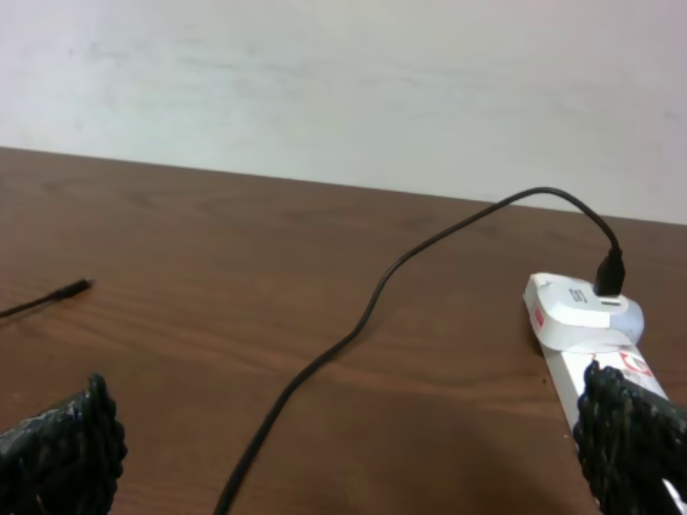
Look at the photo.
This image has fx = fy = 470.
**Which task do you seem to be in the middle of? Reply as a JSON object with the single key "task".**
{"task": "plugging in or unplugging a cable at a charger"}

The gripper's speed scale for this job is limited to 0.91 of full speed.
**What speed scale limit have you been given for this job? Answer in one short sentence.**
The speed scale limit is 0.91 of full speed.

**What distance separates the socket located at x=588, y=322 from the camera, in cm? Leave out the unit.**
31.4

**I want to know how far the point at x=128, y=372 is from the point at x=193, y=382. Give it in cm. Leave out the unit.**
4.7

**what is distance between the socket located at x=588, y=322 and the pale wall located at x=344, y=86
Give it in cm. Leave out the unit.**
38.4

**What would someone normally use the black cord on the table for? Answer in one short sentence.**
It is normally used to carry power or data to a device.

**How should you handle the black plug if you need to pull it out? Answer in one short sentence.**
Grip the plug's body and pull it straight out, without tugging on the cord.

